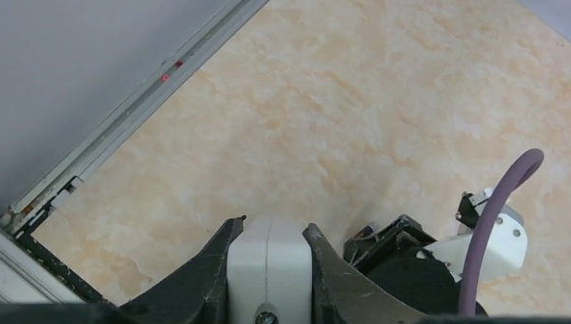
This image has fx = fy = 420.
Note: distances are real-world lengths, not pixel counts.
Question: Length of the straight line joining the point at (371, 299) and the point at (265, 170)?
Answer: My estimate is 41.0 centimeters.

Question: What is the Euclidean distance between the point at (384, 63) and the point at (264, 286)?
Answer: ~53.0 centimeters

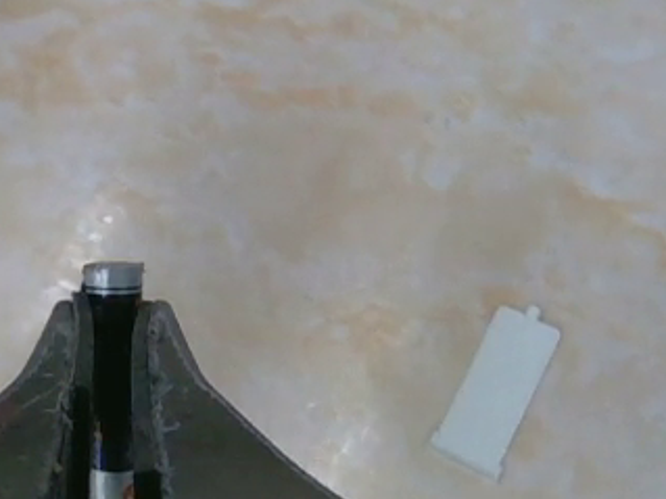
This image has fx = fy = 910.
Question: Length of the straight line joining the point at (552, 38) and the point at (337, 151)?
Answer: My estimate is 9.4 centimeters.

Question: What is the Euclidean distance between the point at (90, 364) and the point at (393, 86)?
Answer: ~29.0 centimeters

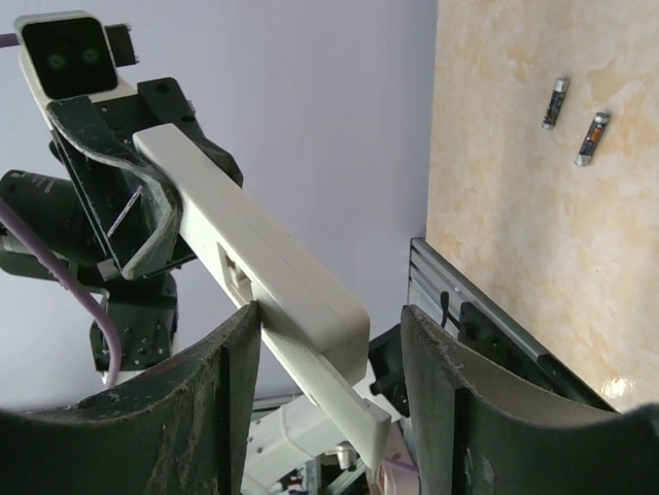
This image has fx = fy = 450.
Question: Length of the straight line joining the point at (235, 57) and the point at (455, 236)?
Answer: My estimate is 39.1 centimeters.

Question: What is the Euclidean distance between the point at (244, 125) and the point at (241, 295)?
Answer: ~53.4 centimeters

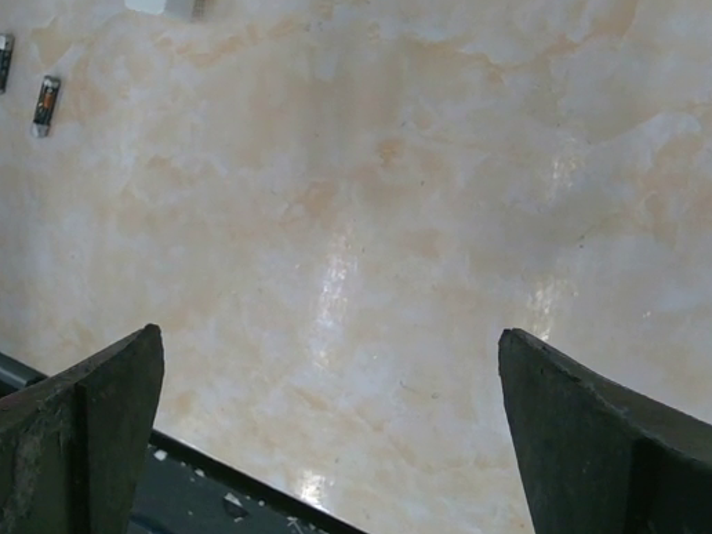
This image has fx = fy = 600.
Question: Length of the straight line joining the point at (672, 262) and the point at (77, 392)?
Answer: My estimate is 22.8 centimeters.

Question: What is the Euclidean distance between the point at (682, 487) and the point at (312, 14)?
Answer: ~28.2 centimeters

